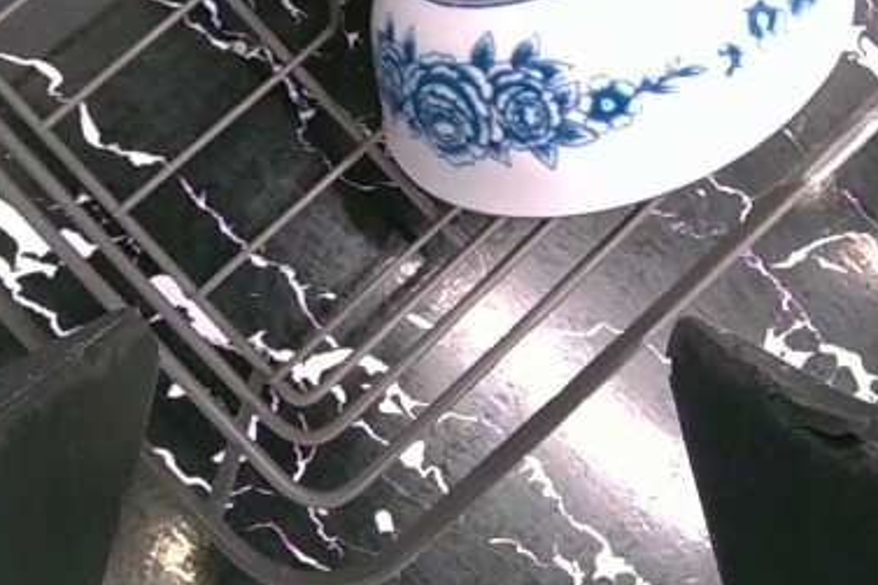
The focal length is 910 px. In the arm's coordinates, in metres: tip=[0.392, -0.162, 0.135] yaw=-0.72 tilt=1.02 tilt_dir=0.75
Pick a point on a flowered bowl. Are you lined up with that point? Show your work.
Flowered bowl: pixel (613, 1)
Where the gripper would land if it went straight down: (344, 351)
Gap right in the image ≈ 0.040 m
Gap up in the image ≈ 0.066 m
Image right, in the arm's axes = (cos(yaw), sin(yaw)) = (cos(-0.72), sin(-0.72)) = (0.752, -0.659)
Image up, in the arm's axes = (-sin(yaw), cos(yaw)) = (0.659, 0.752)
Move = gap right · image right + gap up · image up = 0.040 · (0.752, -0.659) + 0.066 · (0.659, 0.752) = (0.074, 0.023) m
Goal = tip + move = (0.392, -0.162) + (0.074, 0.023) = (0.466, -0.139) m
Length of the move = √(0.074² + 0.023²) = 0.077 m
Lined up (within 0.02 m)? 0.077 ≥ 0.02, so no
